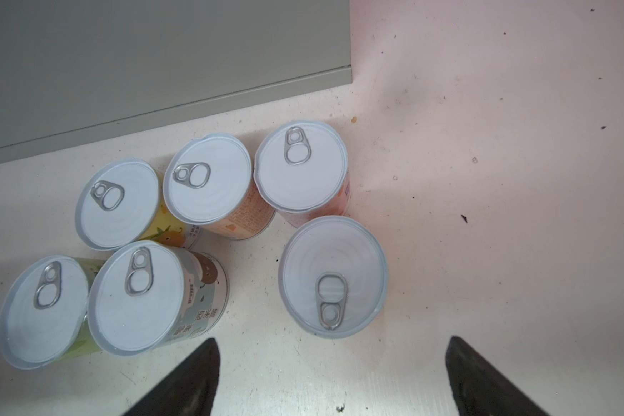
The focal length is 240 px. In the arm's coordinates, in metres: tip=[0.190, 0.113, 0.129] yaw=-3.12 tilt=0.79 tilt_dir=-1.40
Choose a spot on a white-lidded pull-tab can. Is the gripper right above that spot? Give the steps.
White-lidded pull-tab can: at (158, 300)
Going straight down, the gripper lands at: (340, 330)
Error right in the image: about -0.129 m
Error up in the image: about 0.018 m
Image right, in the arm's axes = (cos(yaw), sin(yaw)) = (cos(-3.12), sin(-3.12)) = (-1.000, -0.022)
Image up, in the arm's axes = (-sin(yaw), cos(yaw)) = (0.022, -1.000)
Move = error right * image right + error up * image up = -0.129 * (-1.000, -0.022) + 0.018 * (0.022, -1.000) = (0.129, -0.015) m
Goal = tip + move = (0.190, 0.113) + (0.129, -0.015) = (0.319, 0.098) m
Length of the move = sqrt(0.129^2 + (-0.015)^2) = 0.130 m
Lined up (within 0.02 m)? 0.130 >= 0.02, so no
